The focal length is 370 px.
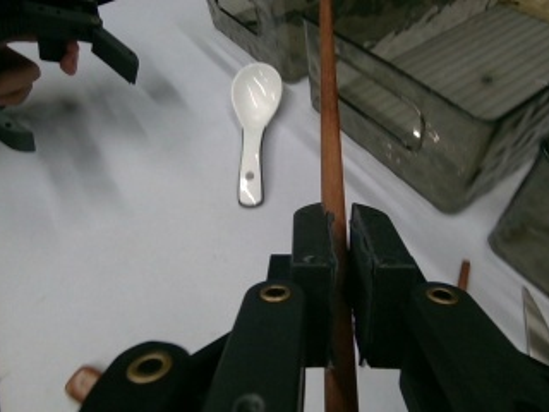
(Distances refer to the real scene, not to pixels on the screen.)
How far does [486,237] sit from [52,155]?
332 millimetres

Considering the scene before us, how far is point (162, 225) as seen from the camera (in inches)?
10.08

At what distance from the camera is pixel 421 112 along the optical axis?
0.641 ft

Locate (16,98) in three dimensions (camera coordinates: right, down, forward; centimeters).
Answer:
(-20.9, -8.7, 31.6)

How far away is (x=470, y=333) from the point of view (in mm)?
56

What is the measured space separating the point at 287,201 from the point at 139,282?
10.5 centimetres

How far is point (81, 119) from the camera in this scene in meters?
0.344

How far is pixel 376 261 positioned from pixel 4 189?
32.6 centimetres

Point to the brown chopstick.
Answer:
(331, 146)

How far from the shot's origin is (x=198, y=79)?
0.354 metres

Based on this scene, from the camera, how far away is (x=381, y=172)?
25.3 cm

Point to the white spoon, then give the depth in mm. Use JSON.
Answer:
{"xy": [254, 129], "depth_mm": 281}

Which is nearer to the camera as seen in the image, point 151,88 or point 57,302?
point 57,302

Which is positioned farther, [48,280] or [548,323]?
[48,280]

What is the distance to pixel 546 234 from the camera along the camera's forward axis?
165 mm

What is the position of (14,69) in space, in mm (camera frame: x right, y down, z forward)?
(-202, -106, 303)

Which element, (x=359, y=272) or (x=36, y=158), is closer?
(x=359, y=272)

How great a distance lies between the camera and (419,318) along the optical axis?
0.205ft

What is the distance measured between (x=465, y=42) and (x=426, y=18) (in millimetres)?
46
